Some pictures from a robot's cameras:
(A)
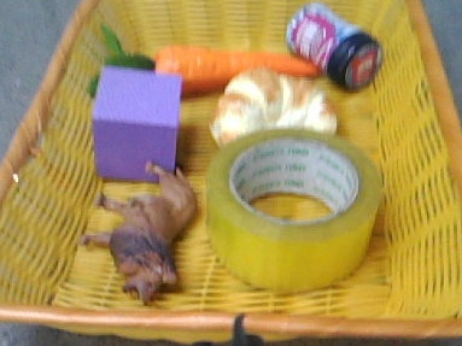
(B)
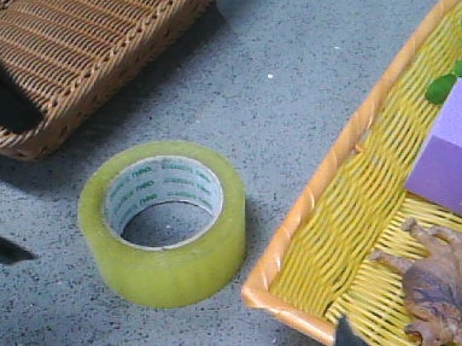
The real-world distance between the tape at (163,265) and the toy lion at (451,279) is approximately 170 millimeters.
